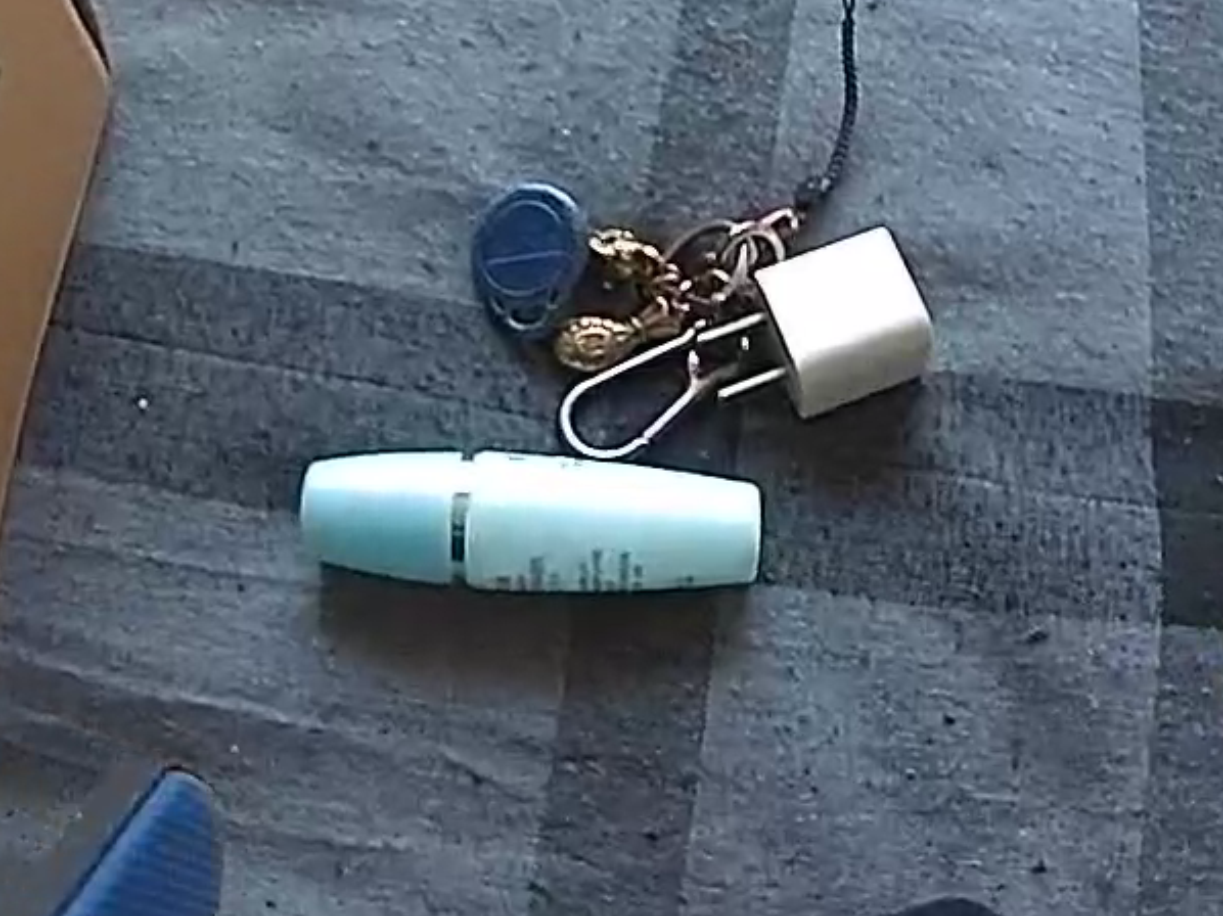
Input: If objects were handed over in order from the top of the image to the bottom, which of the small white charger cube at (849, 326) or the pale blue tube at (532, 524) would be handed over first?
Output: The small white charger cube.
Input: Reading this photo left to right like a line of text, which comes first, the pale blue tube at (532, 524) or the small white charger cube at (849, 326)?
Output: The pale blue tube.
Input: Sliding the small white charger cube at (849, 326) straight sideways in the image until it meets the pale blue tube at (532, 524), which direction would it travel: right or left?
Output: Left.
